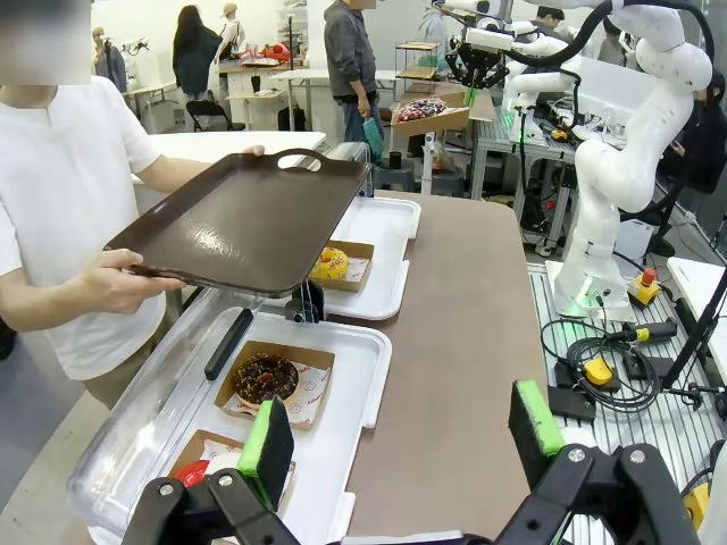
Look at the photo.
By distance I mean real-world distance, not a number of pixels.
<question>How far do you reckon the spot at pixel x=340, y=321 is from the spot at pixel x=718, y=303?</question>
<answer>26.3 inches or so.</answer>
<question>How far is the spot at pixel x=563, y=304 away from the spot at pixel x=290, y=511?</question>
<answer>My estimate is 32.3 inches.</answer>
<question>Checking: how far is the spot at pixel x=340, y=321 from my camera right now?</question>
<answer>27.5 inches from the camera.</answer>
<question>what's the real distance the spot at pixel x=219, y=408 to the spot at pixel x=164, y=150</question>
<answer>Just about 58.6 inches.</answer>
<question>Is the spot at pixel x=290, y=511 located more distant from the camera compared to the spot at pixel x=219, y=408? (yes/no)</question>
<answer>no</answer>
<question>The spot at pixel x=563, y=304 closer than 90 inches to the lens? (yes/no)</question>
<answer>yes</answer>
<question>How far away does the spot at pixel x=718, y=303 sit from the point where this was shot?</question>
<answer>About 19.8 inches from the camera.</answer>
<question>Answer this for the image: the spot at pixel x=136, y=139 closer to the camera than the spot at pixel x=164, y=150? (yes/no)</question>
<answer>yes</answer>
